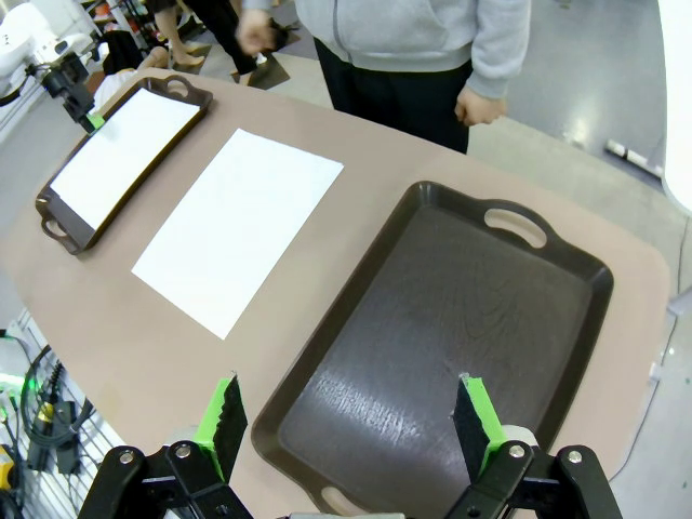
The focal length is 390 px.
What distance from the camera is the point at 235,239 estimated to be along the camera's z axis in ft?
1.74

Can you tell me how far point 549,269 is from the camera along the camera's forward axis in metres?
0.43

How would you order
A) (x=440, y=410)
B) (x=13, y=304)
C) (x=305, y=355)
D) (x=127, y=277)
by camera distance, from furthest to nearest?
(x=13, y=304) > (x=127, y=277) > (x=305, y=355) > (x=440, y=410)

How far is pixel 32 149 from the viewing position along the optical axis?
2316 millimetres

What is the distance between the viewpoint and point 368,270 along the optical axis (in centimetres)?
45.9

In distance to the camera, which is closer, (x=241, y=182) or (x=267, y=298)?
(x=267, y=298)

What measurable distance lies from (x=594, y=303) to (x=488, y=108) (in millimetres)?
407

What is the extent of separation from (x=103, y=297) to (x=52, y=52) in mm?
484

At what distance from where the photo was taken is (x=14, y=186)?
2172 mm

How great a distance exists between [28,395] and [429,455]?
2.691 ft

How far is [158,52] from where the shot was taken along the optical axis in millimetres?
2094

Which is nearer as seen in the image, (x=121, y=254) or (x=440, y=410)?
(x=440, y=410)

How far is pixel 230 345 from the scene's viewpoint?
46.8 cm

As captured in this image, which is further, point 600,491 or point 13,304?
point 13,304

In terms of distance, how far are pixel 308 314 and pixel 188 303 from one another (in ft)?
0.57

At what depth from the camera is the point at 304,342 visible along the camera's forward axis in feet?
1.49

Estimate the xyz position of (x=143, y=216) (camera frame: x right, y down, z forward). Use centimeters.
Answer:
(-33.8, -8.8, 58.3)

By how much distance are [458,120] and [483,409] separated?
74.8 cm

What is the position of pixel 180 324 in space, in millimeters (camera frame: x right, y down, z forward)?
(-225, 75, 491)

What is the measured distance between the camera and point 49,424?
1.872 ft

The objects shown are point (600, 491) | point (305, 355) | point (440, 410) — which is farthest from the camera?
point (305, 355)

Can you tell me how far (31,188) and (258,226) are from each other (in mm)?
2688

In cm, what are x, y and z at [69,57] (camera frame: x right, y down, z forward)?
(-53.5, -40.8, 53.3)
